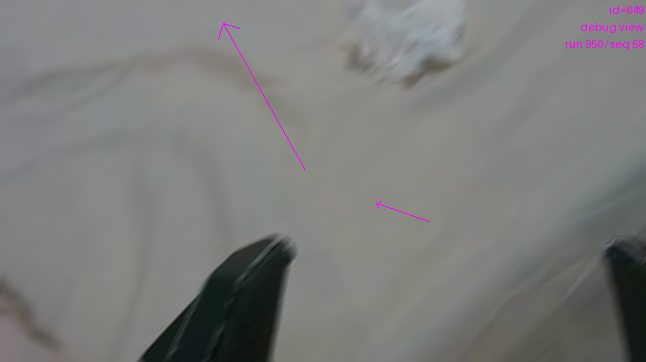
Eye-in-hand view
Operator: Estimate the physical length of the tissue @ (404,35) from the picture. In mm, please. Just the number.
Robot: 72
